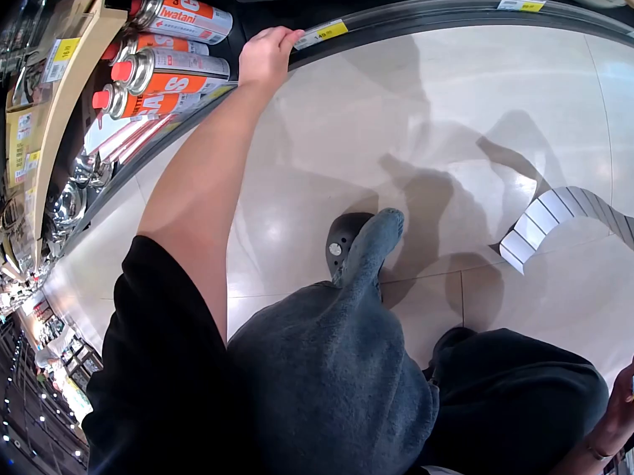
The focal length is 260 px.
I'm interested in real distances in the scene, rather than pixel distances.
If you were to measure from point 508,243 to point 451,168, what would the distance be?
0.189m

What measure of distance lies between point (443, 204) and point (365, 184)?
0.145m

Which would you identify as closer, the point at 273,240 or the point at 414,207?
the point at 414,207

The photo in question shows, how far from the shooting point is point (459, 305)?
47.7 cm

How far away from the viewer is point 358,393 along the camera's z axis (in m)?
0.118

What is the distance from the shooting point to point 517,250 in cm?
38.9

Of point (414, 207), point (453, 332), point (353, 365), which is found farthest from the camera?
point (453, 332)

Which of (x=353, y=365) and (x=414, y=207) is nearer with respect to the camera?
(x=353, y=365)

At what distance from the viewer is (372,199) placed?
17.84 inches

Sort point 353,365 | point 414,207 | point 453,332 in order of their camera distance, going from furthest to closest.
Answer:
point 453,332 > point 414,207 > point 353,365

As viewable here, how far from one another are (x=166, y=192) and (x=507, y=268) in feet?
1.824

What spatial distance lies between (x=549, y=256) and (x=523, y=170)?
191 millimetres

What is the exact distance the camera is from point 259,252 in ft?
1.918

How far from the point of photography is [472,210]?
39.7 cm

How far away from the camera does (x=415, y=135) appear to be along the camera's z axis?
38.4 centimetres

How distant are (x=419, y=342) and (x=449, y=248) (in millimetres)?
257

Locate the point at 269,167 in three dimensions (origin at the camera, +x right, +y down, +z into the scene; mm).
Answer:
(-96, -139, 495)

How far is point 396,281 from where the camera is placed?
0.500 m

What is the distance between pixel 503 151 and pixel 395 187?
0.692 feet

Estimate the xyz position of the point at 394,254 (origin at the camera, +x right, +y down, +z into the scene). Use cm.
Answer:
(14.8, 3.3, 48.0)

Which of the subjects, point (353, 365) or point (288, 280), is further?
point (288, 280)

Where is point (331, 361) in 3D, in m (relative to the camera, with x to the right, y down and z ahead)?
(0.007, 0.067, 0.129)

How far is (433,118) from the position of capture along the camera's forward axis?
0.361 metres
